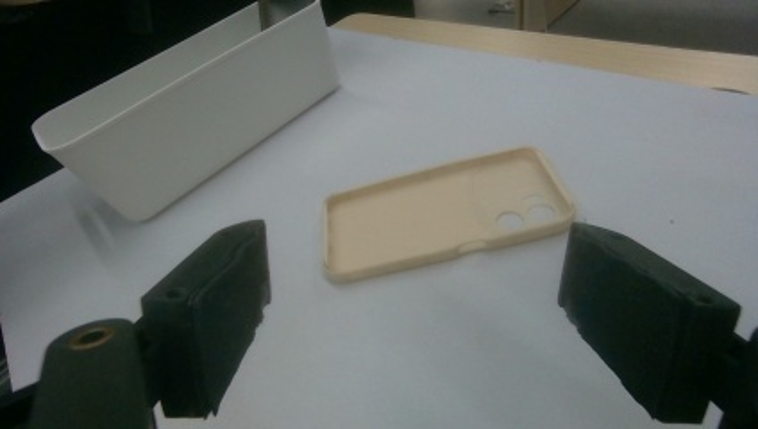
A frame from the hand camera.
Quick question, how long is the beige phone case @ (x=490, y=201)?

17.0 centimeters

